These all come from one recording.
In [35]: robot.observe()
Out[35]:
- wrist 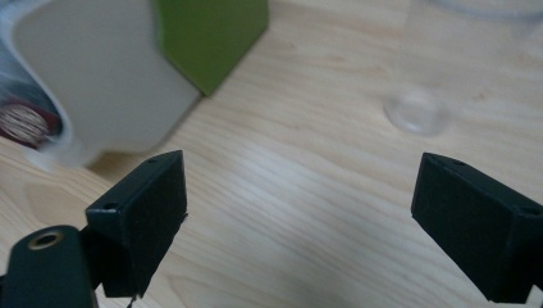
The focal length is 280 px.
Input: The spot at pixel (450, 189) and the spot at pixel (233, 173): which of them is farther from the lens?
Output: spot at pixel (233, 173)
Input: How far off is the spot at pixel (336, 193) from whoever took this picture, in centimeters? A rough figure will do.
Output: 18
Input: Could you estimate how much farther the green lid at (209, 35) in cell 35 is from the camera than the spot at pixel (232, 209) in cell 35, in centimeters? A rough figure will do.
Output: 3
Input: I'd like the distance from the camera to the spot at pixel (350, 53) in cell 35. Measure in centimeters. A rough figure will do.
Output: 26
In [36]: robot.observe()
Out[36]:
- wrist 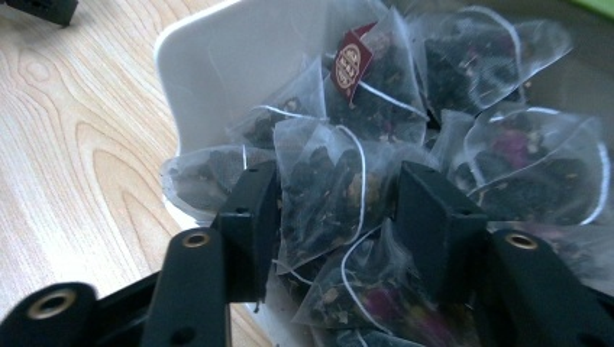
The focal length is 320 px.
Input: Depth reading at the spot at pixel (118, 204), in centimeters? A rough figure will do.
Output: 18
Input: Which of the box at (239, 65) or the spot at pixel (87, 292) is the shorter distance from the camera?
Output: spot at pixel (87, 292)
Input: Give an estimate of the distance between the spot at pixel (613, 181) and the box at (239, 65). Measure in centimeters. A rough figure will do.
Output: 12
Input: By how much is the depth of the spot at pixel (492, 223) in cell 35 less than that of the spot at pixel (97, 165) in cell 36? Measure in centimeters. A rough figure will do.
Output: 13
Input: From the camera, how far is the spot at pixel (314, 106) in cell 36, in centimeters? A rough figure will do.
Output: 13
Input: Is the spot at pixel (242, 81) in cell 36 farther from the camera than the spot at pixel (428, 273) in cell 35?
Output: Nope
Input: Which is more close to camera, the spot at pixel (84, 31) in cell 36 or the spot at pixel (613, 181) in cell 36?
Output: spot at pixel (613, 181) in cell 36
